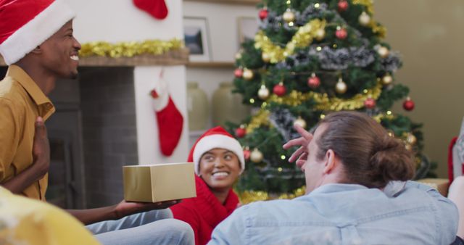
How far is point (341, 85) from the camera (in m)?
3.734
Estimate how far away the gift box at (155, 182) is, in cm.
167.5
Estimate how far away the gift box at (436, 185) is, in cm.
331.5
